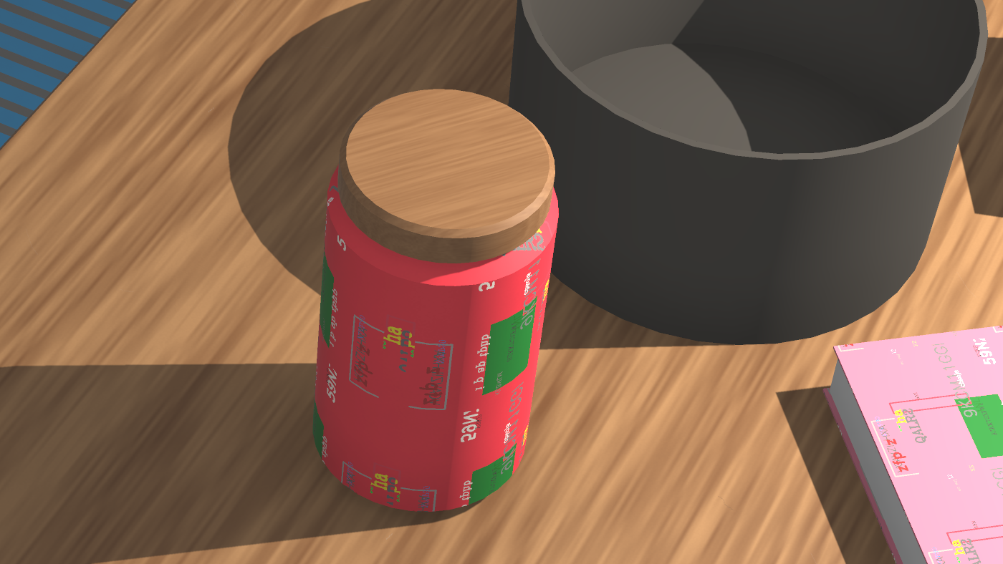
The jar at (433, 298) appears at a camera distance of 91 cm.
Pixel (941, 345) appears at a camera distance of 104 cm.
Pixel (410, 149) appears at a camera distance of 92 cm.
